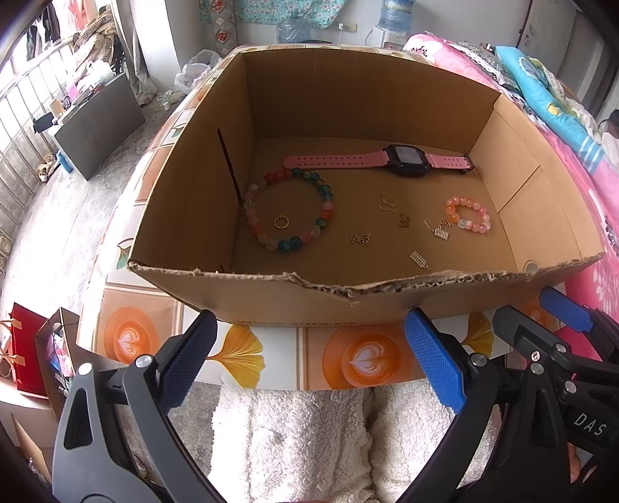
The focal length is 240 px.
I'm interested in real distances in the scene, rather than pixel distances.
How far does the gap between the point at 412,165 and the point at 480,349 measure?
7.66 inches

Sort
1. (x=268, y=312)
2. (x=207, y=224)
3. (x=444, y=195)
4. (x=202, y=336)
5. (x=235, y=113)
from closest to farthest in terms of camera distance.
1. (x=202, y=336)
2. (x=268, y=312)
3. (x=207, y=224)
4. (x=235, y=113)
5. (x=444, y=195)

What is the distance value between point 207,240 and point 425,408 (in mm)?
233

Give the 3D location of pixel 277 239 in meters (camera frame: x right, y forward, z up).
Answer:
(-0.026, 0.194, 0.010)

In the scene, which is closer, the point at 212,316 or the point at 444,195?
the point at 212,316

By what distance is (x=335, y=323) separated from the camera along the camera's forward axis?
0.15 metres

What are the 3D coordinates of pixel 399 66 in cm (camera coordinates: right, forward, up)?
(9.1, 17.7, 18.8)

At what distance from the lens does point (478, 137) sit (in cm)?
23.6

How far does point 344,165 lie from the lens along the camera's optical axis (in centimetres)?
23.7

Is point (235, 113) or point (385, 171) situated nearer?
point (235, 113)

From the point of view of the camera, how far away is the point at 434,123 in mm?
233

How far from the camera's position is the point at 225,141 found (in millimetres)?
160

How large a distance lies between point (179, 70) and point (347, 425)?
2.02 meters

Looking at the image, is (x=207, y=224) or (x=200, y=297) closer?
(x=200, y=297)

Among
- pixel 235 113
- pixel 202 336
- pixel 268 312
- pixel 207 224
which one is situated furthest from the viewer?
pixel 235 113

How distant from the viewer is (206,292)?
3.26 inches

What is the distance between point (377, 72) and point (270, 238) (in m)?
0.20

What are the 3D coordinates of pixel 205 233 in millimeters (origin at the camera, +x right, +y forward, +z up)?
(-64, 138, 11)

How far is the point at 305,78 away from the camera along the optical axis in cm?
19.7

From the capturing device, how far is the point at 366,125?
24.6 cm

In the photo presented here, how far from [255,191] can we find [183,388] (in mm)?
182

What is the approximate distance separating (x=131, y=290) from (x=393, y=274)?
0.786 ft

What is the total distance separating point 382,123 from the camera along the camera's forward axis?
24.2cm
